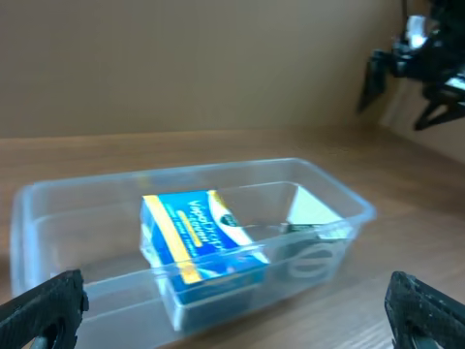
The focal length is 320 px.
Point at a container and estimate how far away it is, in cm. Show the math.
Pixel: (76, 232)
Endpoints: (11, 272), (353, 239)
Span in pixels = sqrt((353 - 11)^2 + (272 - 239)^2) = 344 px
Physical span: about 29.9 cm
Depth = focal length * physical span / span in pixels = 320 * 29.9 / 344 = 27.8 cm
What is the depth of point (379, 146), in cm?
83.0
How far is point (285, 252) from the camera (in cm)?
27.6
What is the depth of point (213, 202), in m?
0.32
